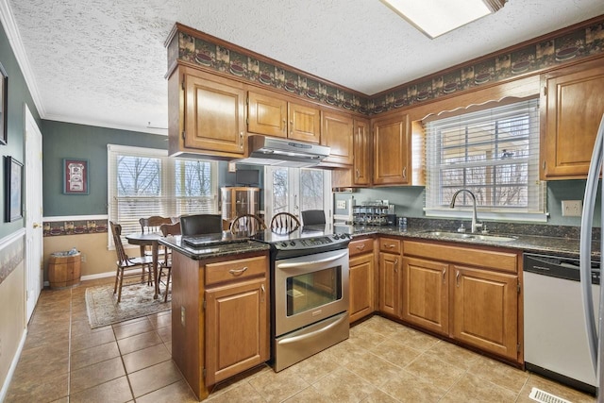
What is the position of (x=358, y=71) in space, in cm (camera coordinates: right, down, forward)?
(57, -132, 293)

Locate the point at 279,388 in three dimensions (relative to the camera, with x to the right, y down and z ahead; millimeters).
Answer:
(-148, 1245, 1929)

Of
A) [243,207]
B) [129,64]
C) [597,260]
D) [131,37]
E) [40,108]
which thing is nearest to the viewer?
[597,260]

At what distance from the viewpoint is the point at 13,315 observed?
2.23 metres

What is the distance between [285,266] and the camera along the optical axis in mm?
2148

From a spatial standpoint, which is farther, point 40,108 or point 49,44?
point 40,108

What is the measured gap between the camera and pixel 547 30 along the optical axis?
2.22 meters

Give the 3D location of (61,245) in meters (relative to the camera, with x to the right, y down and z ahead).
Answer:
(-3.64, 0.67, 4.38)

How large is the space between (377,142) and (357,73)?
88 centimetres

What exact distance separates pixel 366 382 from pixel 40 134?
4999 mm

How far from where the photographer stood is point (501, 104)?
2695 millimetres

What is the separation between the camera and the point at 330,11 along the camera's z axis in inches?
78.1

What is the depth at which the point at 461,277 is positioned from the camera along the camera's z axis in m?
2.38

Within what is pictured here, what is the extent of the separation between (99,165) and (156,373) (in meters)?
3.84

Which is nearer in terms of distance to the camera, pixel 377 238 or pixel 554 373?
pixel 554 373

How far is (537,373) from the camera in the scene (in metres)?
2.03

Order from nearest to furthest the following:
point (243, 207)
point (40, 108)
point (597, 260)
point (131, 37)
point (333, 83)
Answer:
1. point (597, 260)
2. point (131, 37)
3. point (333, 83)
4. point (40, 108)
5. point (243, 207)

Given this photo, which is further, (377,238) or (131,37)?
(377,238)

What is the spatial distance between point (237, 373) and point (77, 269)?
3.61 metres

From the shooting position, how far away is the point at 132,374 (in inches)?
82.4

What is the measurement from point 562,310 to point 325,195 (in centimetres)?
291

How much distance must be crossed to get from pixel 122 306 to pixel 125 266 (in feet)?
1.49

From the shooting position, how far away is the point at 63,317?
3092mm
